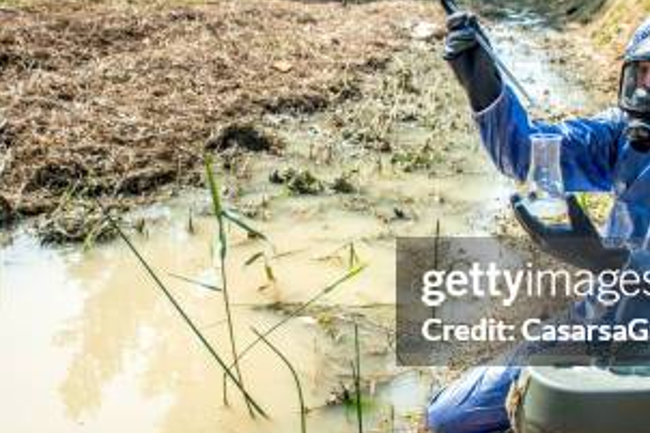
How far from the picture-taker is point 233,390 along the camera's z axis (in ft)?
9.95

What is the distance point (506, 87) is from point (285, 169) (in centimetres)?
278

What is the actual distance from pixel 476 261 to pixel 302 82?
3838 millimetres

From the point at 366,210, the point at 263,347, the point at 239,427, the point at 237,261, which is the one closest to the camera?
the point at 239,427

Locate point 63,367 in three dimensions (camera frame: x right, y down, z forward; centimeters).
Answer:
(-112, 64, 309)

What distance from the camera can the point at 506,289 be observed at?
4028 millimetres

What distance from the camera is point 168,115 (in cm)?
594

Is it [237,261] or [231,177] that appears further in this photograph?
[231,177]

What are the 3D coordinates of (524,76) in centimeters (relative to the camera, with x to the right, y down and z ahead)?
(260, -185, 957)

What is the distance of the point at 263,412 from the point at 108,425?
0.59 metres

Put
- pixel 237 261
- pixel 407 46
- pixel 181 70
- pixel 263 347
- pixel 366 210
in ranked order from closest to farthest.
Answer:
pixel 263 347, pixel 237 261, pixel 366 210, pixel 181 70, pixel 407 46

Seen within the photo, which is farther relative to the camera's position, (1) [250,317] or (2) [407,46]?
(2) [407,46]

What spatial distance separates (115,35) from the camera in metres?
8.01

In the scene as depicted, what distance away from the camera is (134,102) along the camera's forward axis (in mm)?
6046

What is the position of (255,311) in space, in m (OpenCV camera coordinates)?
(-0.35, 0.46, 3.57)

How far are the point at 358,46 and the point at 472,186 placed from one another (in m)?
4.83

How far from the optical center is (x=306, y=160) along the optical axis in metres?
5.68

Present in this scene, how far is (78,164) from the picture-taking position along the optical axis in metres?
4.85

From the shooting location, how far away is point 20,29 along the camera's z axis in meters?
7.31

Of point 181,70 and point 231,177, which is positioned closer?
point 231,177

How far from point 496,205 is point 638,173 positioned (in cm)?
244

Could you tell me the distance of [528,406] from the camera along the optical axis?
1652 mm

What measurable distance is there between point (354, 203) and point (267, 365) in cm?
191
